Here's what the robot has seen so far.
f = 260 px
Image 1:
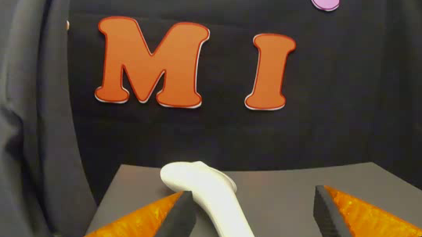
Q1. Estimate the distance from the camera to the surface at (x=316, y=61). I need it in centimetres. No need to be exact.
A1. about 94 cm

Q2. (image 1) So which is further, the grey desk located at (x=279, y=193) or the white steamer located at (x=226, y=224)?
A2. the grey desk

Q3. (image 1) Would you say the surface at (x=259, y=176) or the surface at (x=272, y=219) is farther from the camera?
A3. the surface at (x=259, y=176)

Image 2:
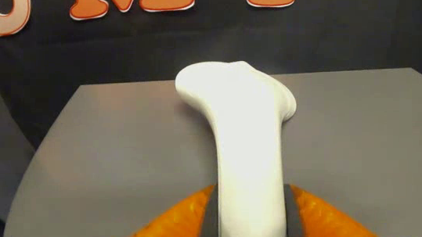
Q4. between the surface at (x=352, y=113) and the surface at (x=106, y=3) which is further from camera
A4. the surface at (x=106, y=3)

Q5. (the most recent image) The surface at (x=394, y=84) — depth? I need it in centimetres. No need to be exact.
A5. about 32 cm

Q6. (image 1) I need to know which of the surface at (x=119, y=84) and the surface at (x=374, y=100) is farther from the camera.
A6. the surface at (x=374, y=100)

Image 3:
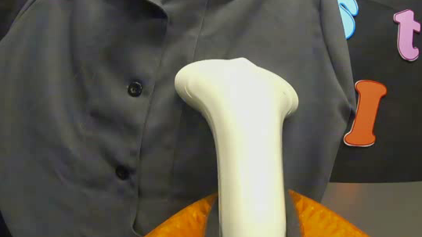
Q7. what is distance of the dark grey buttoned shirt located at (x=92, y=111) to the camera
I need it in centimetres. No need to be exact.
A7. about 25 cm

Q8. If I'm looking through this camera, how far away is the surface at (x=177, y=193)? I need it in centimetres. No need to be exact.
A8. about 25 cm

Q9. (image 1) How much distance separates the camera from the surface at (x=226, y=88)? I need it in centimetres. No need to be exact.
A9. about 91 cm

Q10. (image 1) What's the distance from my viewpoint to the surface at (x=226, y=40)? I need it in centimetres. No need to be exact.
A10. about 86 cm

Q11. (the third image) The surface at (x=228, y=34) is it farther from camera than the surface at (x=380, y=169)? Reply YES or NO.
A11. NO

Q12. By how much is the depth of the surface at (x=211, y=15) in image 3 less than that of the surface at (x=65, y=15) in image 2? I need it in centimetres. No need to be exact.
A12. 35 cm

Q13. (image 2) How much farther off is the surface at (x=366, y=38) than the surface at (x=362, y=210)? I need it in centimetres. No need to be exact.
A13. about 70 cm

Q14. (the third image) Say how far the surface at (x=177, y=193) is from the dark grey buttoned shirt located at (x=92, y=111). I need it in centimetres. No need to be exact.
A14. about 13 cm

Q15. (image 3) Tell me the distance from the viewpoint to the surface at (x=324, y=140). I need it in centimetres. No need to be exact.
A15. about 23 cm

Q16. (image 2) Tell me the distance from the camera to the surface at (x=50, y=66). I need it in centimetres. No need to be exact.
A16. about 69 cm

